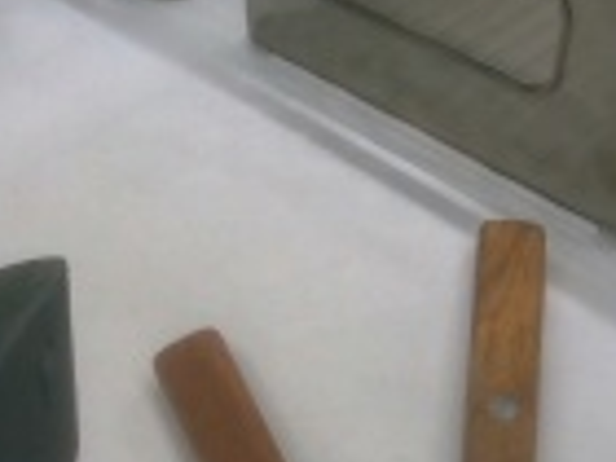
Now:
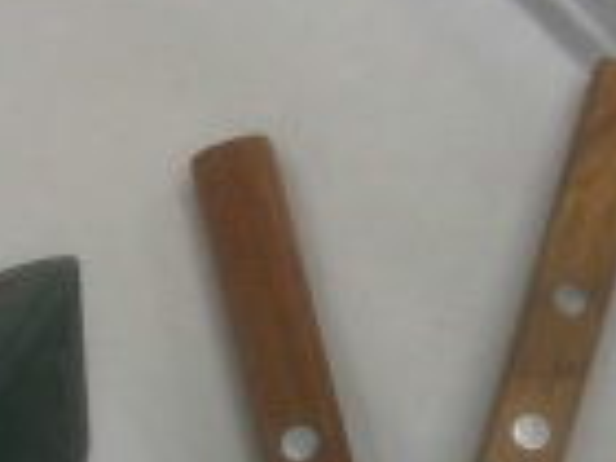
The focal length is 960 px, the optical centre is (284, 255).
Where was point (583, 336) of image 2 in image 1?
[521, 434]
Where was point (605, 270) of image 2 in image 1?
[527, 380]
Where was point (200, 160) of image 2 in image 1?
[160, 358]
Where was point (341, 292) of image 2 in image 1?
[305, 447]
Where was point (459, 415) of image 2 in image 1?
out of view
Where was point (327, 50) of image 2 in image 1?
[255, 259]
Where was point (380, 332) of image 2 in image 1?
out of view
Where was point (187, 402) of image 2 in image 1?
out of view
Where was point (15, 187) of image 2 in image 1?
out of view
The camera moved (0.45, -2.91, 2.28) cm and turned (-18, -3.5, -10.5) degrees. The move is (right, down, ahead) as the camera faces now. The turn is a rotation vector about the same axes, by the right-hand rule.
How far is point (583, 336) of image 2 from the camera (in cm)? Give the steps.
Same point in image 1: (521, 434)
Lens distortion: small
Corrected for the turn = (521, 434) rotated by (18, 3.5, 10.5) degrees = (571, 178)
Parallax in y = 178 - 336 = -158 px
Pixels from centre = 178 - 255 = -77 px
Depth = (focal length * move down - pixels from centre * move ahead) / parallax = (960 * (-2.91) - (-77) * 2.28) / (-158) = (-2793.6 - (-175.56)) / (-158) = -2618.04 / (-158) = 16.6 cm
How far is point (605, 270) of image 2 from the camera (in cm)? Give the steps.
Same point in image 1: (527, 380)
Lens distortion: small
Corrected for the turn = (527, 380) rotated by (18, 3.5, 10.5) degrees = (591, 126)
Parallax in y = 126 - 270 = -144 px
Pixels from centre = 126 - 255 = -129 px
Depth = (focal length * move down - pixels from centre * move ahead) / parallax = (960 * (-2.91) - (-129) * 2.28) / (-144) = (-2793.6 - (-294.12)) / (-144) = -2499.48 / (-144) = 17.4 cm
